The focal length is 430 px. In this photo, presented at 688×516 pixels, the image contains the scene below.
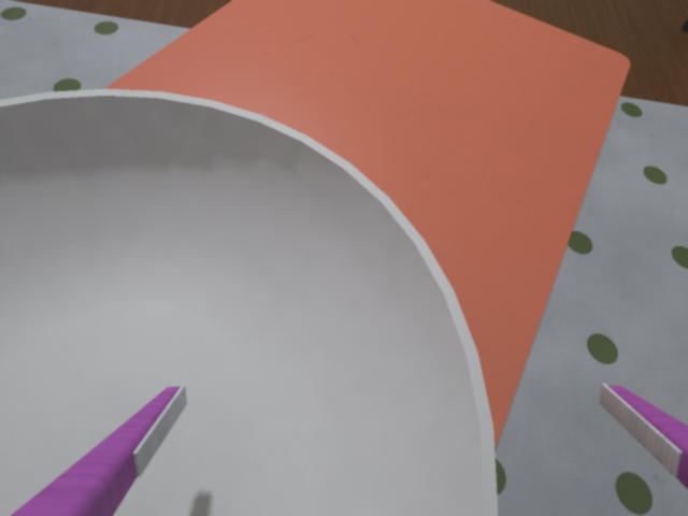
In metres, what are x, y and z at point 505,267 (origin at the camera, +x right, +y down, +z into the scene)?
(0.062, 0.004, 0.163)

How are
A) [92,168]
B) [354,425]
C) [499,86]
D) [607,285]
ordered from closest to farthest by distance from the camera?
[354,425], [92,168], [607,285], [499,86]

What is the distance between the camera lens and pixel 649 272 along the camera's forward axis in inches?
6.71

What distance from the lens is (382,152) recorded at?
0.614ft

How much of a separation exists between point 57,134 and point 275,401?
0.348 ft

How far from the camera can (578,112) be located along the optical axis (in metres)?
0.215

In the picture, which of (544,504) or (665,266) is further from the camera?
(665,266)

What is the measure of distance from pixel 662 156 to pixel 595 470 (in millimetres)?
157

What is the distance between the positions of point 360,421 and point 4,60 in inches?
8.70

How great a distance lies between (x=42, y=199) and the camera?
0.445 ft

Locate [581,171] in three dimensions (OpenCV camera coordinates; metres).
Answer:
(0.108, -0.039, 0.194)

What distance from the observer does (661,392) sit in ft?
0.476

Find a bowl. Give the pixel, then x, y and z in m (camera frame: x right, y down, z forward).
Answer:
[228, 312], at (-0.037, 0.018, 0.138)

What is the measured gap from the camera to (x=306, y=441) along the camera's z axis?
120 mm

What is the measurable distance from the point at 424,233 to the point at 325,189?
5.3 cm

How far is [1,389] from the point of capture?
0.120m

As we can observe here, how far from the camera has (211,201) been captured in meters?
0.143
